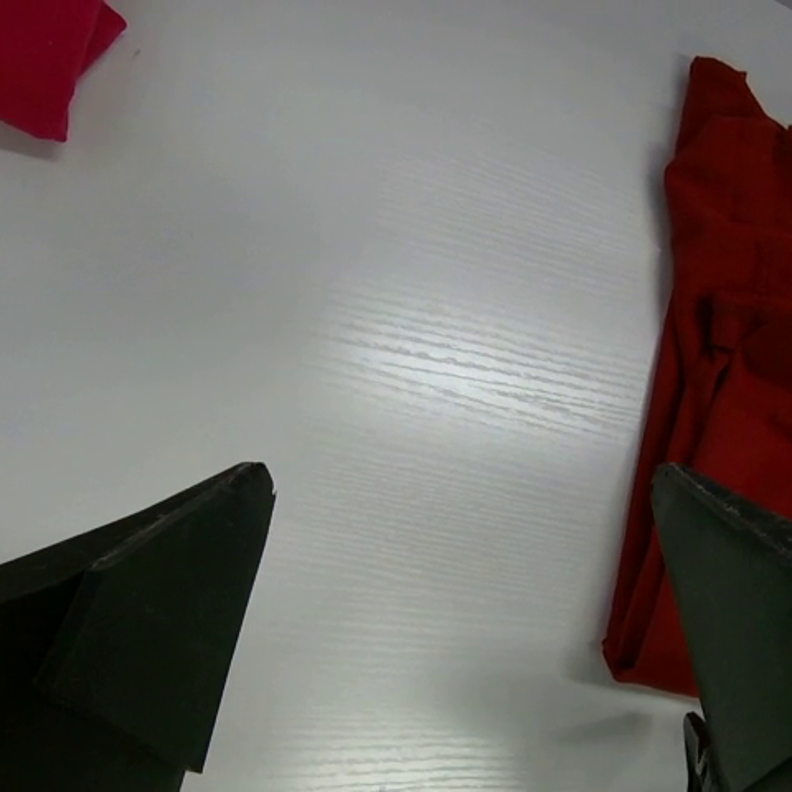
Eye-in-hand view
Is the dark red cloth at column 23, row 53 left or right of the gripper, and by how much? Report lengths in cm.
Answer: 16.8 centimetres to the left
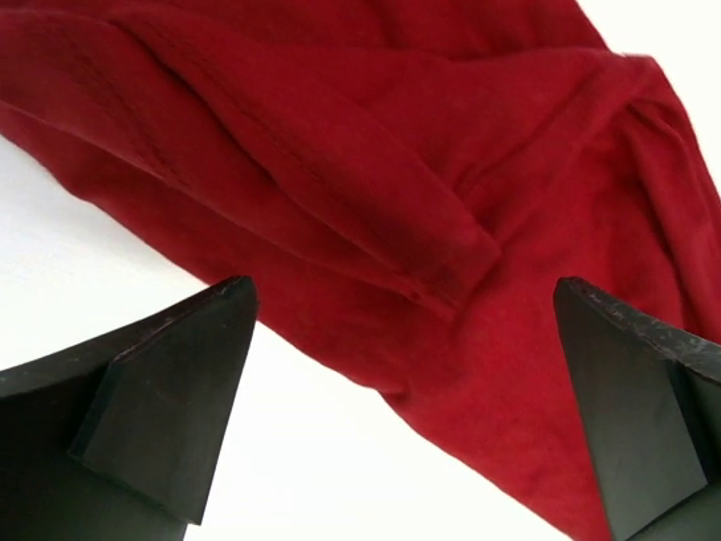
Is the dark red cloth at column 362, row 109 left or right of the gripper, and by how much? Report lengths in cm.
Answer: 1.2 centimetres to the left
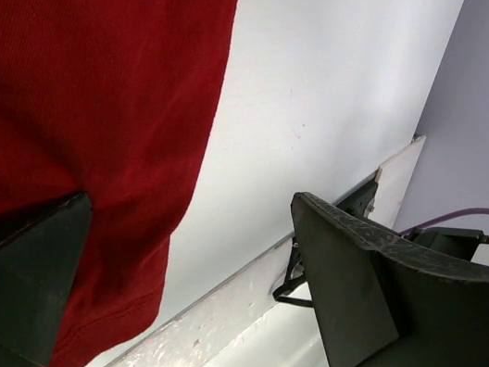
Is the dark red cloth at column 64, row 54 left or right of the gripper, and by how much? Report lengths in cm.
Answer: 3.4 centimetres to the left
